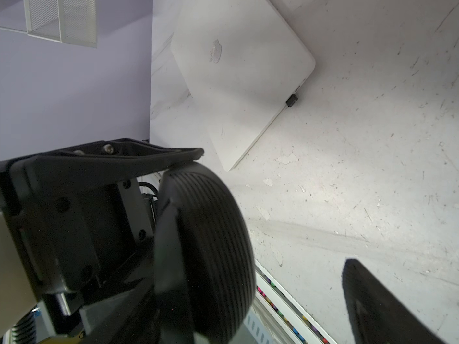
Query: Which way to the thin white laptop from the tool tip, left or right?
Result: left
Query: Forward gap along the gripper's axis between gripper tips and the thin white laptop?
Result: 0.262 metres
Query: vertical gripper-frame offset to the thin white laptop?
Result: 0.051 metres up
